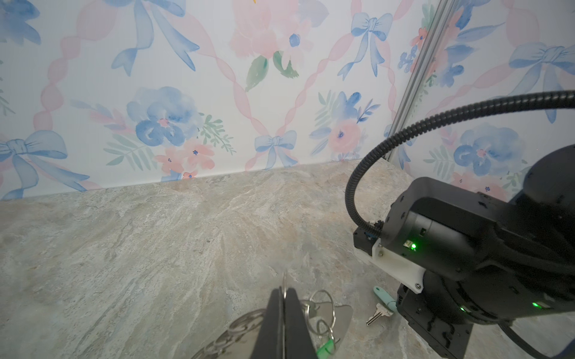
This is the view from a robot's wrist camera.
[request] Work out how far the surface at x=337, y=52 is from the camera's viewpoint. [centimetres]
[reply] Roughly 56.8 cm.
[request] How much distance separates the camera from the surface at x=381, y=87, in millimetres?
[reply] Maybe 678 mm.
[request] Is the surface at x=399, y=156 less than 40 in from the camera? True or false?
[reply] true
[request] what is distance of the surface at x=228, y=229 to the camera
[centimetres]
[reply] Somewhere near 42.4 cm.
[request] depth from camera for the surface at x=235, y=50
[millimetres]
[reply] Close to 480 mm.
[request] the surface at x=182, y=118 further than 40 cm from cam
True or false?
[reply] true
